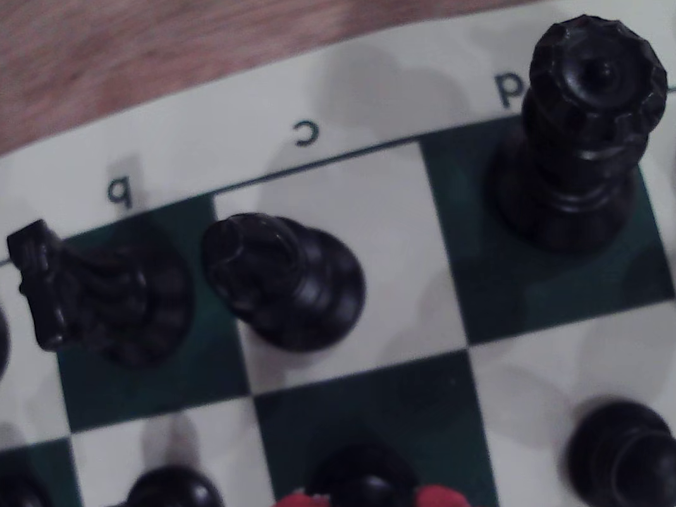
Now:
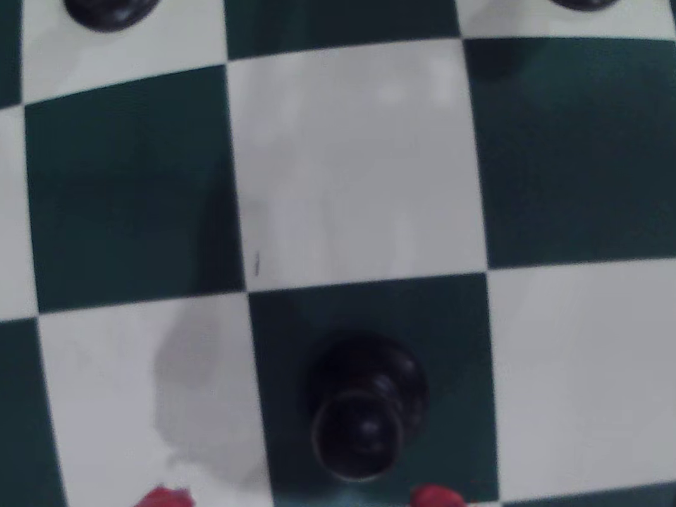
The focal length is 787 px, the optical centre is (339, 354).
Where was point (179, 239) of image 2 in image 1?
out of view
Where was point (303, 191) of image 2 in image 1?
out of view
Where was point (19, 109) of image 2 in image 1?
out of view
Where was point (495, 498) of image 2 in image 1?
out of view
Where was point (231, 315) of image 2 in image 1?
out of view
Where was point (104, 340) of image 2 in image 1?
out of view
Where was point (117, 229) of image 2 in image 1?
out of view
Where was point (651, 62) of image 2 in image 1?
out of view
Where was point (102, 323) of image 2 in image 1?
out of view
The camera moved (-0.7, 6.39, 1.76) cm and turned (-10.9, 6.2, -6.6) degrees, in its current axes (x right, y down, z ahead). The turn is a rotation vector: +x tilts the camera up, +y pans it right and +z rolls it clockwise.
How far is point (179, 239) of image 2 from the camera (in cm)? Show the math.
Match in image 1: out of view, so can't triangulate
Depth by eye ≈ 12.2 cm
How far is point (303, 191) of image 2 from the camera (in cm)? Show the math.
Match in image 1: out of view, so can't triangulate
Depth by eye ≈ 11.9 cm
